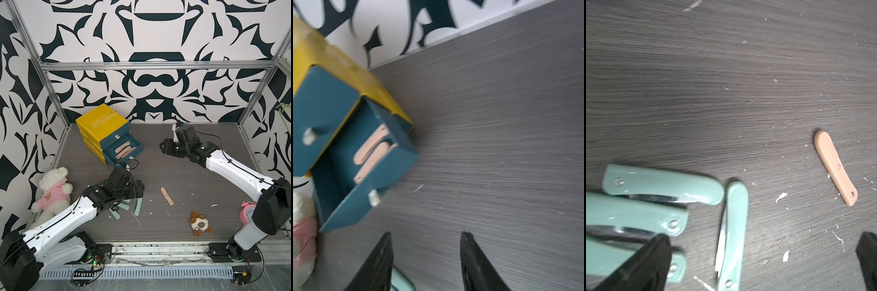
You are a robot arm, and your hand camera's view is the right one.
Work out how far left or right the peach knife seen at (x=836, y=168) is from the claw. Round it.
right by 0.10 metres
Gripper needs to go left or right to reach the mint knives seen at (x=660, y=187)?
left
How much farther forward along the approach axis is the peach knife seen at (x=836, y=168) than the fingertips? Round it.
0.15 metres
